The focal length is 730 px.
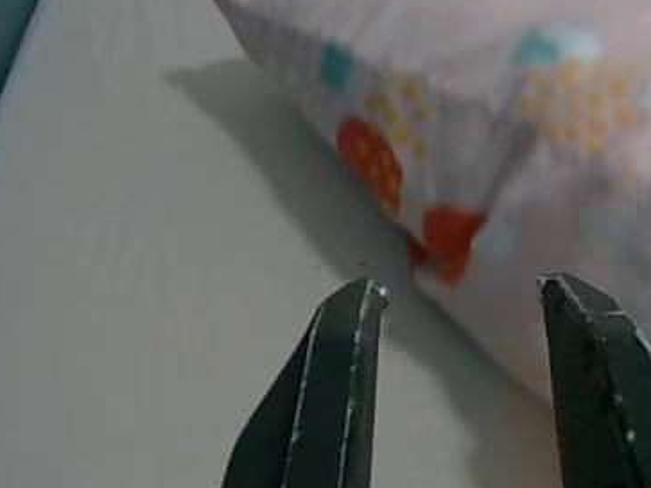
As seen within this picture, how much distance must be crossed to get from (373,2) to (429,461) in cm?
26.7

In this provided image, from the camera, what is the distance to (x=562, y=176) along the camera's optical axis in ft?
1.047

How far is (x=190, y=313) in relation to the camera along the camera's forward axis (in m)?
0.452

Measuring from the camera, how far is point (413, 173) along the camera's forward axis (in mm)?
395

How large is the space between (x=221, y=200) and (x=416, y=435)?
22.3 centimetres

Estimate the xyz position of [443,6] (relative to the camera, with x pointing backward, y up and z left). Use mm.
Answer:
(-411, 137, -68)

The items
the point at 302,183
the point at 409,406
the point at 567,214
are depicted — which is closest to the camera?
the point at 567,214

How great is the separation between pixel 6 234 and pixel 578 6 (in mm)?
388

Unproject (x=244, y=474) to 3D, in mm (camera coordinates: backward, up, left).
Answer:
(-76, -22, 8)

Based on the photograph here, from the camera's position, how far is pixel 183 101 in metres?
0.606

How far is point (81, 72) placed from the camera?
0.645 meters

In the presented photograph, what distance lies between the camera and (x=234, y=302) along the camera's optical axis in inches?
17.87

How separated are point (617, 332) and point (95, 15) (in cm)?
72.1

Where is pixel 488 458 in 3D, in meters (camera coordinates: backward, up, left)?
(-0.364, -0.105, -0.081)

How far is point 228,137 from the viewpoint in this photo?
56.8 cm

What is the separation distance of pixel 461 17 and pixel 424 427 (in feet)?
0.730

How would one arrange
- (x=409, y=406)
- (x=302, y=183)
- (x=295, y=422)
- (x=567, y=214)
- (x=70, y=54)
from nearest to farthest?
(x=295, y=422), (x=567, y=214), (x=409, y=406), (x=302, y=183), (x=70, y=54)

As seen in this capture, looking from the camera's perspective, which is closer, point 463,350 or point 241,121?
point 463,350

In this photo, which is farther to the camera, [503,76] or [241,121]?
[241,121]

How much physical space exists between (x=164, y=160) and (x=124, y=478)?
24.5 centimetres

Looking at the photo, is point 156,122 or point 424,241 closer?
point 424,241

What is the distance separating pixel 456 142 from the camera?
1.214 feet

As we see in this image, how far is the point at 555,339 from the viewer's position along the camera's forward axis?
0.104 metres
